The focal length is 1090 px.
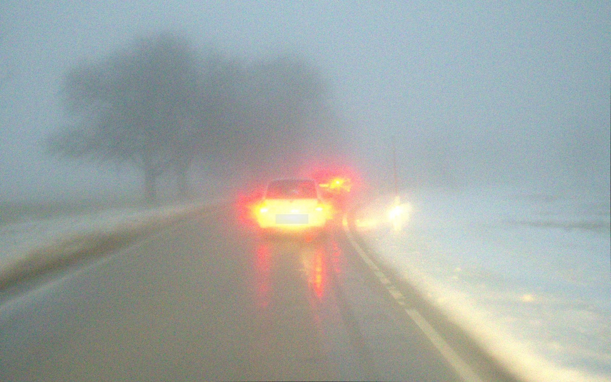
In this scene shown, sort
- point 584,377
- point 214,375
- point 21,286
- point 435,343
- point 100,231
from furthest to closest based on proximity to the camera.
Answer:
point 100,231 > point 21,286 > point 435,343 > point 214,375 > point 584,377

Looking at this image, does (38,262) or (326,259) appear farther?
(326,259)

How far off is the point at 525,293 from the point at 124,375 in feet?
20.8

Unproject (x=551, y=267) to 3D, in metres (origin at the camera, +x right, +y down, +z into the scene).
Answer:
(4.09, 1.32, 18.01)

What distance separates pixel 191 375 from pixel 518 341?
2874mm

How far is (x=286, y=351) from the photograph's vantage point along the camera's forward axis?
942 centimetres

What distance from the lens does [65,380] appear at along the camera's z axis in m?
7.97

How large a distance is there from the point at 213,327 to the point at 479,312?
2814 mm

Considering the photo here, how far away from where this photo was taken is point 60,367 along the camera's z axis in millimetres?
8441

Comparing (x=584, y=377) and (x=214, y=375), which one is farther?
(x=214, y=375)

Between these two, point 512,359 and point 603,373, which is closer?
point 603,373

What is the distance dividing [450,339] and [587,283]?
6.22m

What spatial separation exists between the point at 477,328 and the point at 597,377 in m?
3.11

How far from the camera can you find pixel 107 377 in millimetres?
7967

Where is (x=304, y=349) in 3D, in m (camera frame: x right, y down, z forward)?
(0.00, 1.39, 9.42)

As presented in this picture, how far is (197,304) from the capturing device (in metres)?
12.5

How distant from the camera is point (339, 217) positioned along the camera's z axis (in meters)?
23.9

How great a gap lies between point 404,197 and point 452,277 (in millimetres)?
9101

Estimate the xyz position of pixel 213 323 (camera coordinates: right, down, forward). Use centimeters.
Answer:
(-92, 139, 1120)

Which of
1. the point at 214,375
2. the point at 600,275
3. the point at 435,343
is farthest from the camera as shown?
the point at 600,275

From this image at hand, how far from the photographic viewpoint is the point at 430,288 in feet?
47.3

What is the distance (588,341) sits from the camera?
9376 mm

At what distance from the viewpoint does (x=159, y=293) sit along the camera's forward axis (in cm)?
1359
